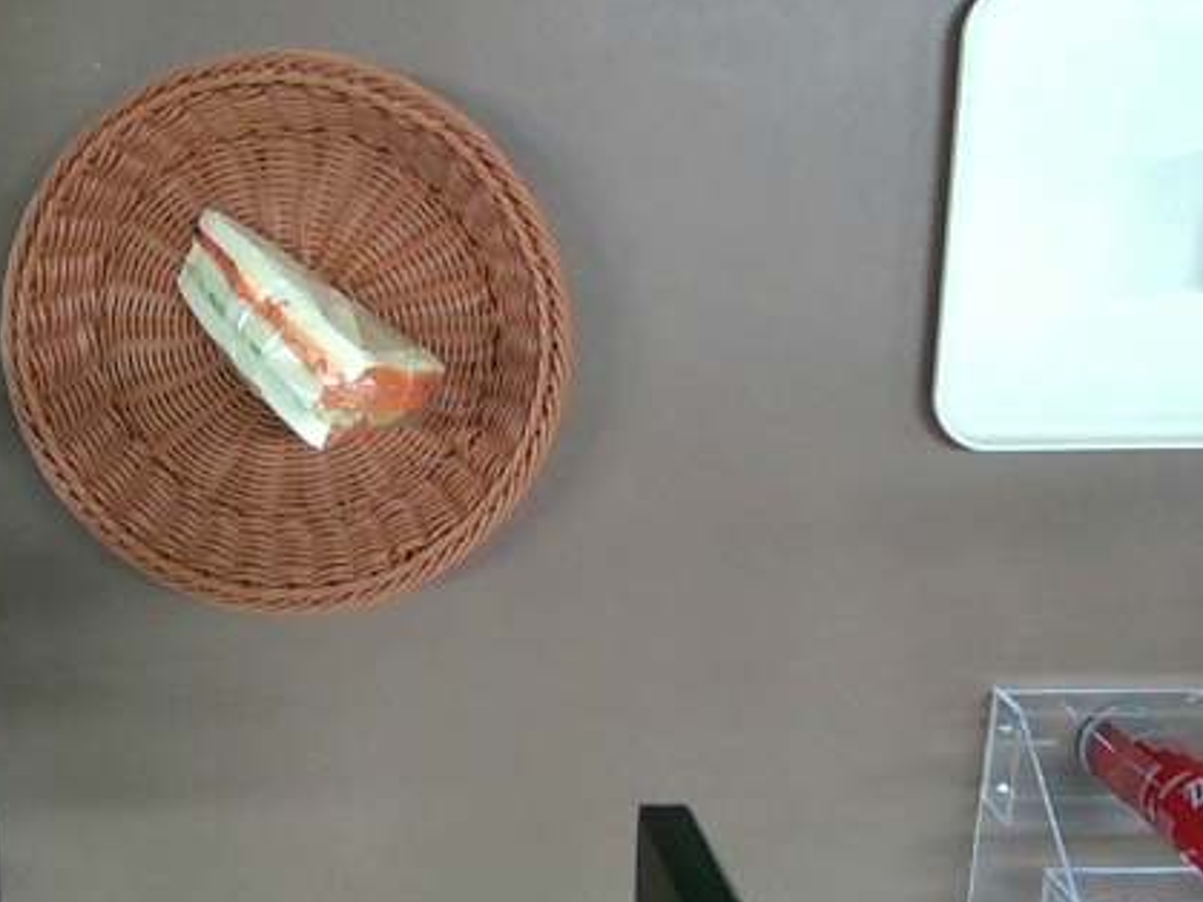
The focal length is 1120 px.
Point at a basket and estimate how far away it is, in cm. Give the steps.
Position in the image: (127, 423)
Endpoints: (1, 331), (569, 331)
Size in the image = 569 - 1 = 568 px
Actual size: about 29.0 cm
Distance = focal length * actual size / size in the image = 1120 * 29.0 / 568 = 57.2 cm
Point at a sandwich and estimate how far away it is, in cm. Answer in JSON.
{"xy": [302, 326], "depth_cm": 52.2}
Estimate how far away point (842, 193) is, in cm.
62.1
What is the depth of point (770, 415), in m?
0.65
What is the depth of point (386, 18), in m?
0.59
